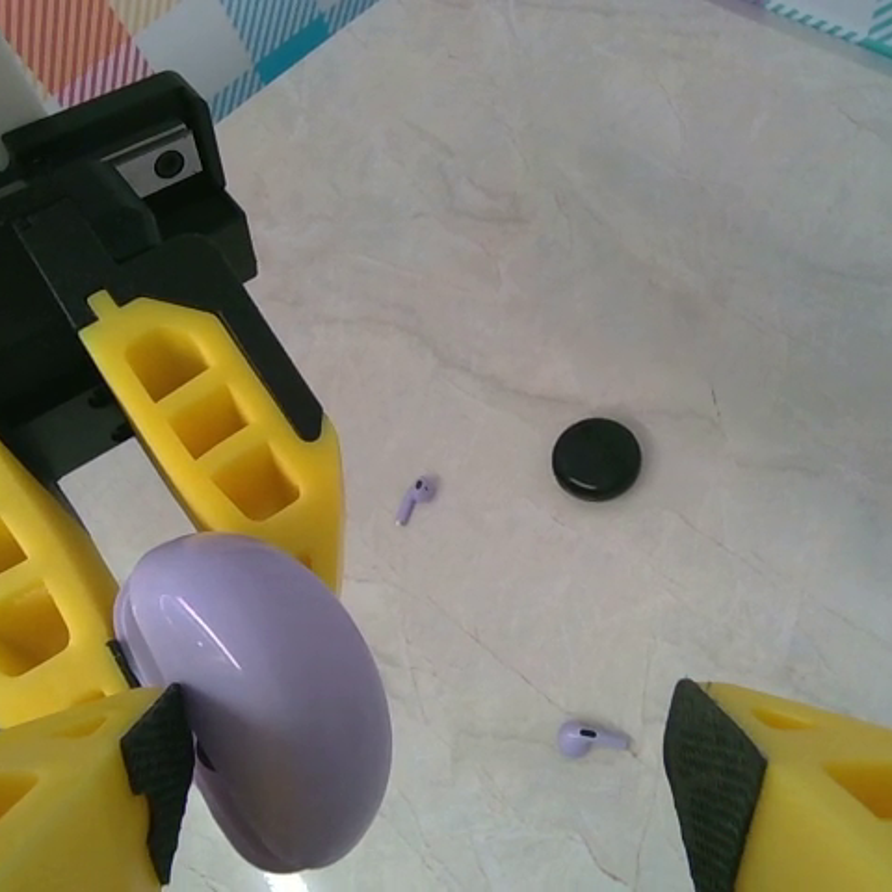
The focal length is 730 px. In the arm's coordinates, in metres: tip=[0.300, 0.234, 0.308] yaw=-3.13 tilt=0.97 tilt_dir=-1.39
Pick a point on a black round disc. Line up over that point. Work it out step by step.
Black round disc: at (597, 454)
Going straight down, the gripper lands at: (574, 807)
Gap right in the image ≈ 0.032 m
Gap up in the image ≈ 0.177 m
Image right, in the arm's axes = (cos(yaw), sin(yaw)) = (cos(-3.13), sin(-3.13)) = (-1.000, -0.012)
Image up, in the arm's axes = (-sin(yaw), cos(yaw)) = (0.012, -1.000)
Move = gap right × image right + gap up × image up = 0.032 × (-1.000, -0.012) + 0.177 × (0.012, -1.000) = (-0.030, -0.177) m
New position = tip + move = (0.300, 0.234) + (-0.030, -0.177) = (0.270, 0.057) m
Length of the move = √((-0.030)² + (-0.177)²) = 0.180 m
Lined up to begin with (within 0.02 m)? 0.180 ≥ 0.02, so no
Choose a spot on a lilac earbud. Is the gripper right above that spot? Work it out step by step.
Lilac earbud: at (577, 738)
Going straight down, the gripper lands at: (574, 807)
Gap right in the image ≈ 0.004 m
Gap up in the image ≈ 0.029 m
Image right, in the arm's axes = (cos(yaw), sin(yaw)) = (cos(-3.13), sin(-3.13)) = (-1.000, -0.012)
Image up, in the arm's axes = (-sin(yaw), cos(yaw)) = (0.012, -1.000)
Move = gap right × image right + gap up × image up = 0.004 × (-1.000, -0.012) + 0.029 × (0.012, -1.000) = (-0.004, -0.029) m
New position = tip + move = (0.300, 0.234) + (-0.004, -0.029) = (0.296, 0.205) m
Length of the move = √((-0.004)² + (-0.029)²) = 0.029 m
Lined up (within 0.02 m)? 0.029 ≥ 0.02, so no
